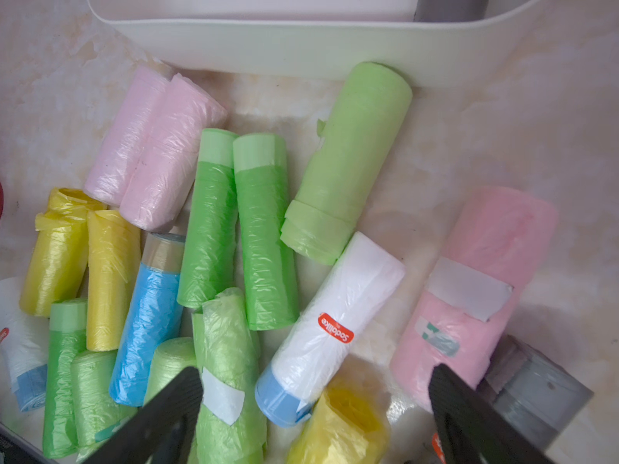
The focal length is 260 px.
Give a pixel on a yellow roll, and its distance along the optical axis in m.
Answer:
(341,426), 0.176 m

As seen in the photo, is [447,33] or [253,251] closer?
[447,33]

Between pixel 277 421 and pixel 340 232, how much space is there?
138 mm

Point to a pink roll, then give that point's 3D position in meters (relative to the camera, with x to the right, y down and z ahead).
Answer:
[477,281], at (0.097, 0.027, 0.150)

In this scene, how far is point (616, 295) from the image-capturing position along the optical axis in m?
0.169

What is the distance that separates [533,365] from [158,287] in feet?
0.918

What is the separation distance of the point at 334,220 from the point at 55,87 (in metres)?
0.448

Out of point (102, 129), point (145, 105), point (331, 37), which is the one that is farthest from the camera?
point (102, 129)

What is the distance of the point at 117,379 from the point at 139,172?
17.9 centimetres

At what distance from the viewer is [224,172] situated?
22.4 centimetres

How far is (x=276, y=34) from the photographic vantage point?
0.600 ft

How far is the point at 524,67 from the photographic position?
0.192 m

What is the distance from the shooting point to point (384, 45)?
0.540ft

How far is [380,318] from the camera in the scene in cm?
21.3

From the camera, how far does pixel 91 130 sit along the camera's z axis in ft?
1.100

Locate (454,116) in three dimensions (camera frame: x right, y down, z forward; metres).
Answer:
(0.114, -0.085, 0.205)

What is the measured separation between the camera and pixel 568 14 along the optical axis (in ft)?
0.609

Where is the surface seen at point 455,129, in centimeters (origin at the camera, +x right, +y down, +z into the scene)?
(11.5, -7.5, 20.4)

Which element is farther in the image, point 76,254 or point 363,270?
point 76,254
